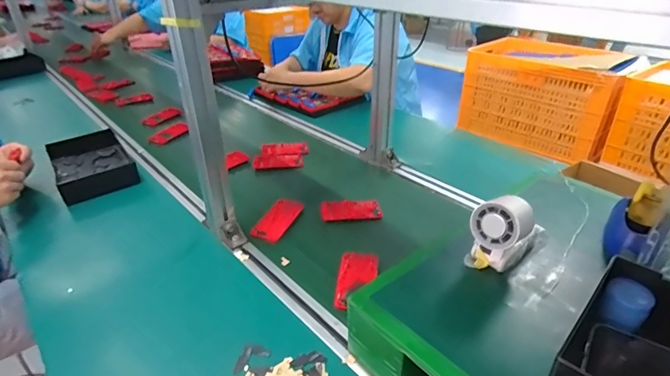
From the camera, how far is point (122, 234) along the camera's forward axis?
36.99 inches

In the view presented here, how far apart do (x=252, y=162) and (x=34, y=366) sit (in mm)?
1102

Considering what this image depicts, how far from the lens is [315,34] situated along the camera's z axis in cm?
150.0

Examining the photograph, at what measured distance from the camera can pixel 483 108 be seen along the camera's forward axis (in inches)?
74.62

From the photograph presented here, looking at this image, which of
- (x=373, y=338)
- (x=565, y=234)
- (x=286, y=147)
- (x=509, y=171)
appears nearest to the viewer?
(x=373, y=338)

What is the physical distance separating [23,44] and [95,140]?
4.650ft

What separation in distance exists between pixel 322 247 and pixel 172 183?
1.518ft

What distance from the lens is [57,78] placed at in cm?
168.1

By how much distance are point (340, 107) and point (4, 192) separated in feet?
2.97

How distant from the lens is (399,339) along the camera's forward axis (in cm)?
44.8

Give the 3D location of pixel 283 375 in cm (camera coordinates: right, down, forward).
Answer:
(-6.6, 24.1, 52.1)

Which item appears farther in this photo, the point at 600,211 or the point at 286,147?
the point at 286,147

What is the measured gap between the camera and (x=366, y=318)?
0.48 m

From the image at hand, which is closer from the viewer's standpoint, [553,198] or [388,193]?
[553,198]

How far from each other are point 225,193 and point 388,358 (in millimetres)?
405

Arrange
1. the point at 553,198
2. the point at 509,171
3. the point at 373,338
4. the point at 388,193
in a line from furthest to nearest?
the point at 509,171 → the point at 388,193 → the point at 553,198 → the point at 373,338

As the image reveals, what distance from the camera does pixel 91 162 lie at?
1.02 meters

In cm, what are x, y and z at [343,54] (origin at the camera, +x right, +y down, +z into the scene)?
(2.8, -46.6, 140.5)

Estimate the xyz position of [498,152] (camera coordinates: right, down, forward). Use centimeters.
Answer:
(67.5, -14.8, 166.7)

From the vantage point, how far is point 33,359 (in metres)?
1.34

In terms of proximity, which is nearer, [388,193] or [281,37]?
[388,193]

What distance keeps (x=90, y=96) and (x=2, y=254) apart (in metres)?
0.71

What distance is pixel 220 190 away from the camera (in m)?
0.72
